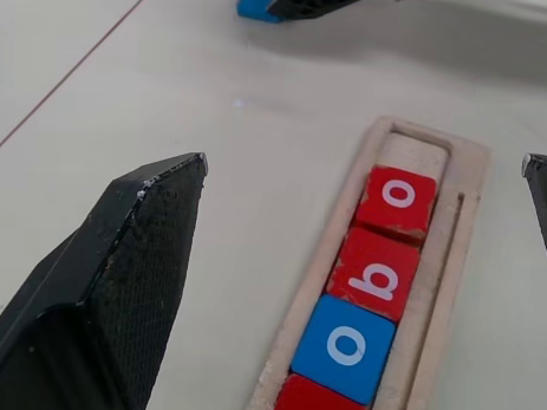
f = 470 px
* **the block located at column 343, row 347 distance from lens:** 17.0 cm.
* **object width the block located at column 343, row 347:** 3.1 cm.
